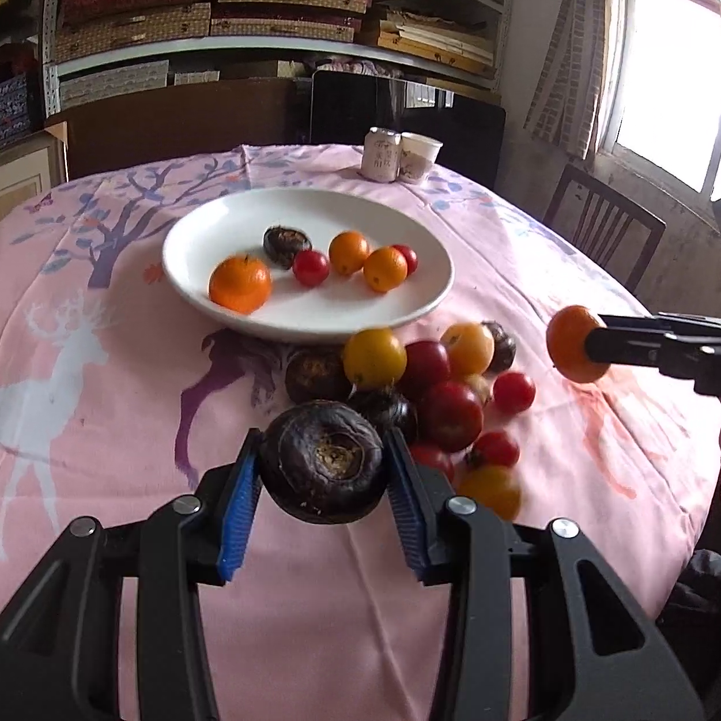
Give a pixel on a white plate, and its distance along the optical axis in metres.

column 213, row 230, 0.32 m

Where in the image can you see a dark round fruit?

column 323, row 474

